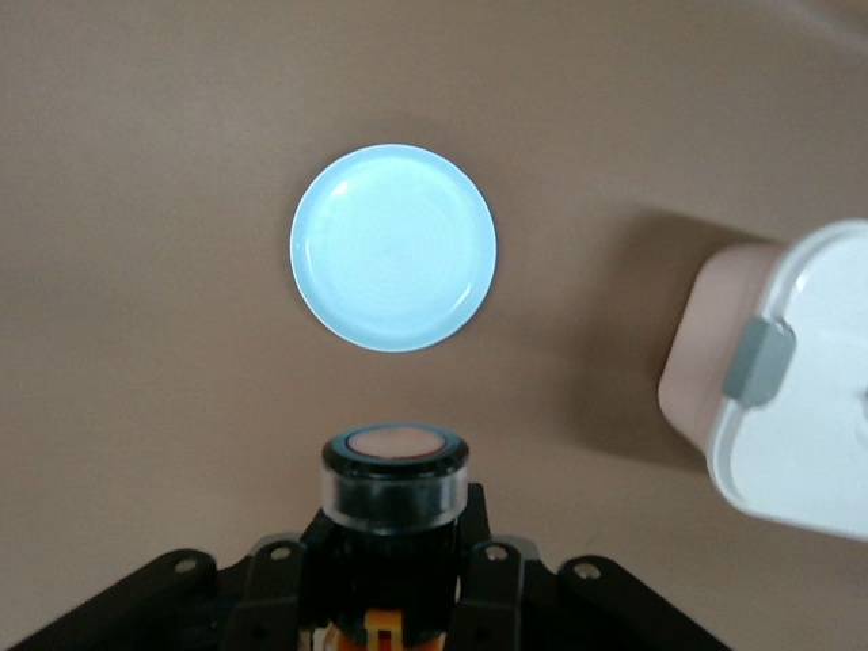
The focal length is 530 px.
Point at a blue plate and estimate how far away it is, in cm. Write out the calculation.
Pixel: (393, 243)
Endpoints: (290, 248), (495, 248)
Apparent span = 495 - 290 = 205 px
Actual span: about 18.5 cm
Distance from the camera = focal length * actual span / apparent span = 530 * 18.5 / 205 = 47.8 cm
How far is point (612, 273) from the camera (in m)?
0.521
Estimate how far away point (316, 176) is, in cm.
47.3
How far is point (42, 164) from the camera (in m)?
0.447
